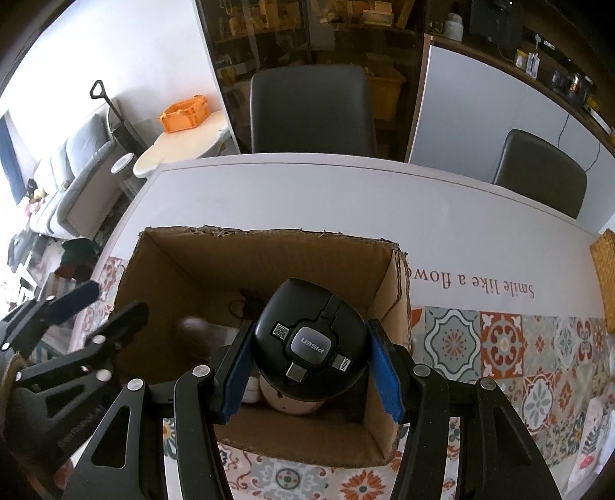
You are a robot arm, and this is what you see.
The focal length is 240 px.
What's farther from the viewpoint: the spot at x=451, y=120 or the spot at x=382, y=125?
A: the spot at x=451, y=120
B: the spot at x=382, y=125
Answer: B: the spot at x=382, y=125
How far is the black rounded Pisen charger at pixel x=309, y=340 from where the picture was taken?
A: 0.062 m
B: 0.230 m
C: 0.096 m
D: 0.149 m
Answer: C: 0.096 m
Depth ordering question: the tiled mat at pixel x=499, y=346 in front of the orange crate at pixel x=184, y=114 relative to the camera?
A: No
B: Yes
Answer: B: Yes
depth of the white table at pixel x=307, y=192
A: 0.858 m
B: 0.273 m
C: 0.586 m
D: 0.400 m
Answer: D: 0.400 m
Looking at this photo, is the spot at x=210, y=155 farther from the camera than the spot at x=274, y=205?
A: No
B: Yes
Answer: B: Yes
